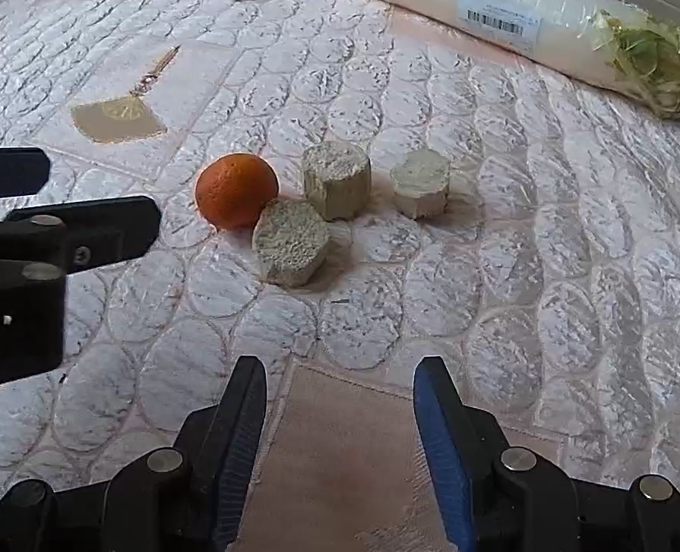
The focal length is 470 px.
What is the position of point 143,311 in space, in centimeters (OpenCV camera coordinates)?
(-7.7, 1.5, 17.3)

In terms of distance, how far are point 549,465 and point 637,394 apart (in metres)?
0.117

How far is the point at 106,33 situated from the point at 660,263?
0.405 meters

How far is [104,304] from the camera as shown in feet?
0.570

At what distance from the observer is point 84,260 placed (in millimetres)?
102

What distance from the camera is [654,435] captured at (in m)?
0.148

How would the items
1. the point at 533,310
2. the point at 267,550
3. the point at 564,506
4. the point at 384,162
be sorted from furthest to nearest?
1. the point at 384,162
2. the point at 533,310
3. the point at 267,550
4. the point at 564,506

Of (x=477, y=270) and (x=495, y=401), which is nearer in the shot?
(x=495, y=401)

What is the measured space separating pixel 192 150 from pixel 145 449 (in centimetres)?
14.9

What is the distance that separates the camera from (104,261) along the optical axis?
0.358 feet

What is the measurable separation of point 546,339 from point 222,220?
13.8cm

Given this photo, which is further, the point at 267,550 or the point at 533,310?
the point at 533,310

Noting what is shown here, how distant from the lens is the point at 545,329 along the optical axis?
17.6cm

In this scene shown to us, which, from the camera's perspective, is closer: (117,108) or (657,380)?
(657,380)

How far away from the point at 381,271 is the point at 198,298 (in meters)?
0.074

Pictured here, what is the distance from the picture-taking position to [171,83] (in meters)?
0.261

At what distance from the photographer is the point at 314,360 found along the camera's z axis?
0.166 meters

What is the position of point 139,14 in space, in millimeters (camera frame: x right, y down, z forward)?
(-166, -215, 318)

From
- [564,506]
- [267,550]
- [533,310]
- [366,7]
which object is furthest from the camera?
[366,7]

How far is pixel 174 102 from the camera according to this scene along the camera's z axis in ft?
0.822

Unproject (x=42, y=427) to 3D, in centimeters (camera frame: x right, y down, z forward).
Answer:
(-10.9, 5.8, 14.1)

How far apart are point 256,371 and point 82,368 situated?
0.291 ft

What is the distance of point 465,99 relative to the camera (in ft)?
0.858
